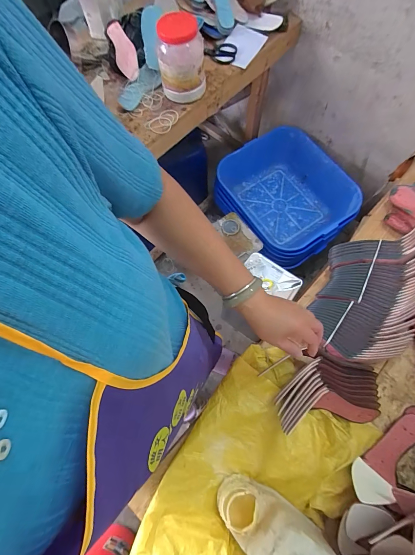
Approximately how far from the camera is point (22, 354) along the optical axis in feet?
0.492

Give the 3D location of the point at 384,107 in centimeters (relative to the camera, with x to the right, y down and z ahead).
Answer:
(68.9, -64.7, 110.0)

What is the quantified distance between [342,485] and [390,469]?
10.5 cm

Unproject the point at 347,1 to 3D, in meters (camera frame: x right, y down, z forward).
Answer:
(0.463, -0.893, 0.957)

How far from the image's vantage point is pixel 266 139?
1.454 meters

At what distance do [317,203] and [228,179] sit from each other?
47.5 cm

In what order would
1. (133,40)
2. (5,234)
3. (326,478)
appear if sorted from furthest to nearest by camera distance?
(133,40) → (326,478) → (5,234)

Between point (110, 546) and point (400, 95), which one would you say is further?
point (400, 95)

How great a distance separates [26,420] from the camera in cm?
15.5

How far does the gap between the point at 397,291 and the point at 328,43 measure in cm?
103.5

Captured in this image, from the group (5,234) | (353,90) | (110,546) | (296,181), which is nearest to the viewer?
(5,234)

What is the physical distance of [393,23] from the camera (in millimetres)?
911

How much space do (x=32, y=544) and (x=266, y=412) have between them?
46.9 cm

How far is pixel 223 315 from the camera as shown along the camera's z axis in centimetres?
134.9

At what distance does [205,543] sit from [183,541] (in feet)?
0.140

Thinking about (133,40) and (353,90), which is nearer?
(133,40)

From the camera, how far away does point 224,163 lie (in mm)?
1332

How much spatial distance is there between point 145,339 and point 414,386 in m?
0.697

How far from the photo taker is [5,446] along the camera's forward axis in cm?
14.4

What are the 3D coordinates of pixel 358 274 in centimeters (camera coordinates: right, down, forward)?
(36.0, -0.1, 64.4)

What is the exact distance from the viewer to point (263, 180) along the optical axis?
1.505m

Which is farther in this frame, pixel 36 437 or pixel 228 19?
pixel 228 19

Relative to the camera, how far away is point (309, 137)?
1.380m
